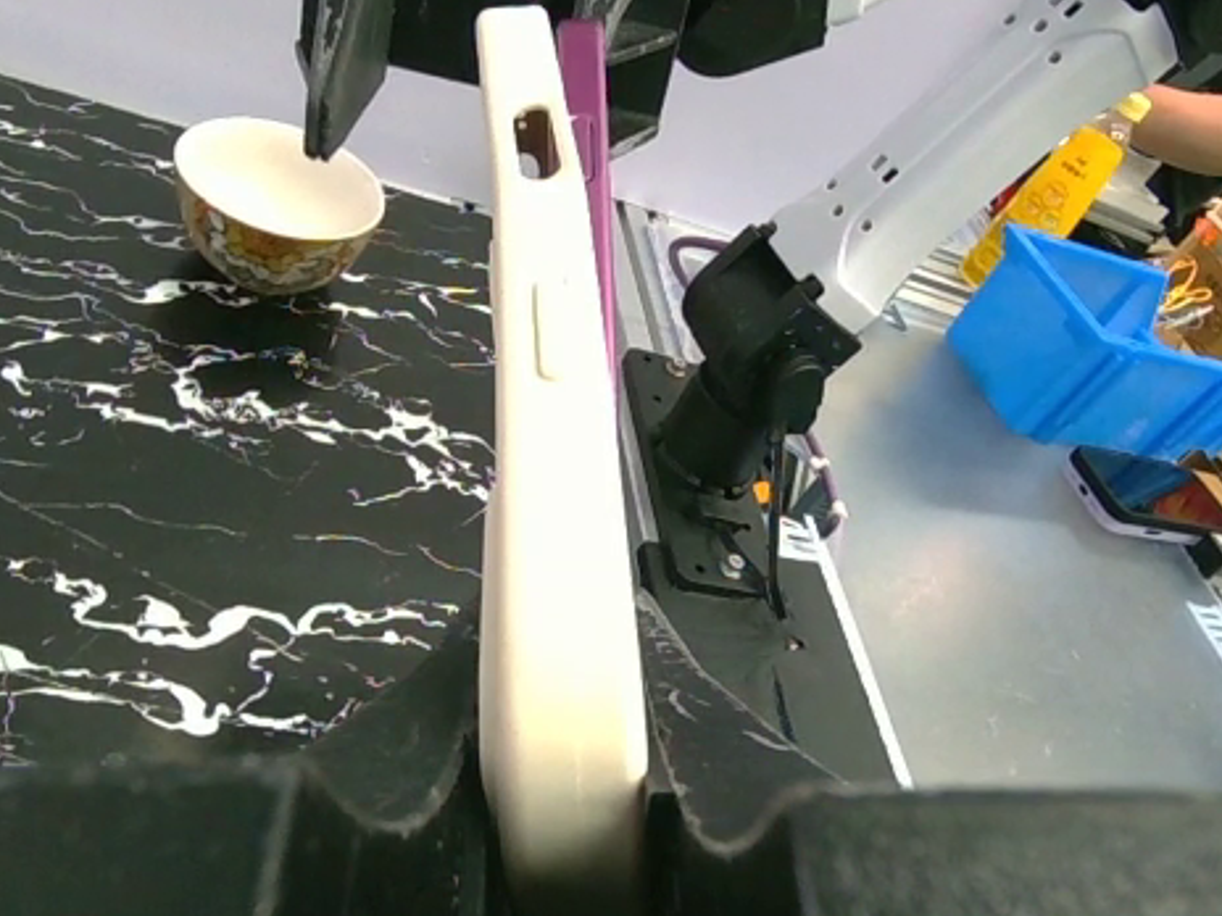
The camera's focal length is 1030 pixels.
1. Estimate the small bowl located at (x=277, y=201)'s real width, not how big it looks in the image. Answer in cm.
Maybe 11.1cm.
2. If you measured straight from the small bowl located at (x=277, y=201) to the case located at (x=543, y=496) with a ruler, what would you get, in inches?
It's about 22.2in.
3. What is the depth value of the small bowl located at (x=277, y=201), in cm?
The small bowl located at (x=277, y=201) sits about 60.3cm away.
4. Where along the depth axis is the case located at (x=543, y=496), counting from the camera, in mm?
About 94mm.
